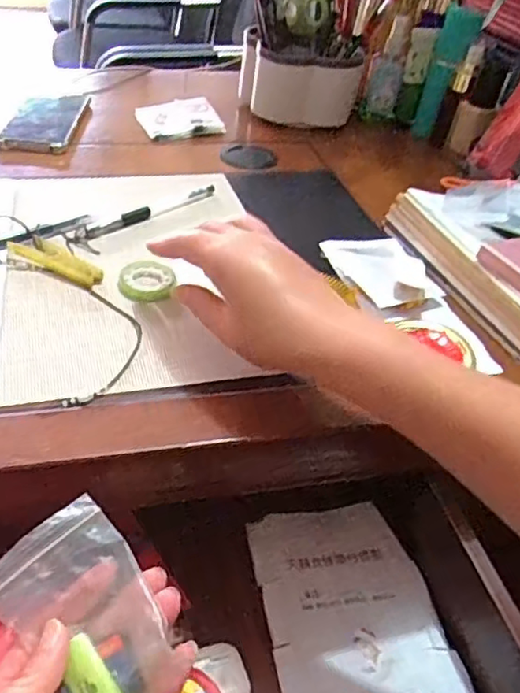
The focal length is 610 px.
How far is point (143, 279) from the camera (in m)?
0.470
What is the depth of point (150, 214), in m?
0.557
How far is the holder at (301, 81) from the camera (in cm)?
75.6
